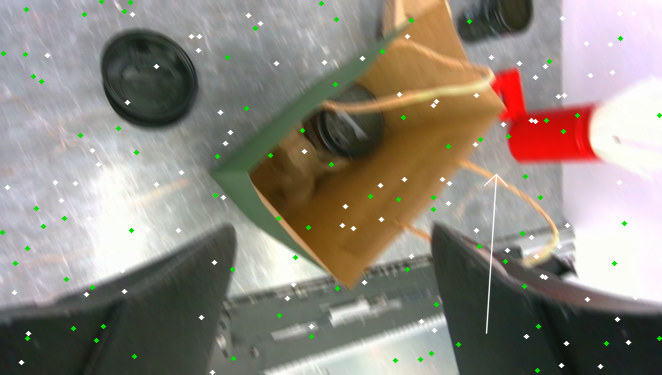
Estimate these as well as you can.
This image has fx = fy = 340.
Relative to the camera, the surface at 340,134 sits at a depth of 398 millimetres.
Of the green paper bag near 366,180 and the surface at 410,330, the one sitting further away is the surface at 410,330.
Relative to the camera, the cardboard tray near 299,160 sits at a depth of 458 millimetres.
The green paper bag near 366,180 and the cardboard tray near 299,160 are 119 millimetres apart.
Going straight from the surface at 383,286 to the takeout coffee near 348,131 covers 303 millimetres.
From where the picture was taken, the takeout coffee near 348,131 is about 403 millimetres away.
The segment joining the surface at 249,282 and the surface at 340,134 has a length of 249 millimetres.
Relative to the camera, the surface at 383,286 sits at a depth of 581 millimetres.
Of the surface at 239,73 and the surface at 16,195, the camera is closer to the surface at 16,195.
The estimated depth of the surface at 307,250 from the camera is 239 millimetres.
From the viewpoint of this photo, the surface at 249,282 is 480 millimetres away.
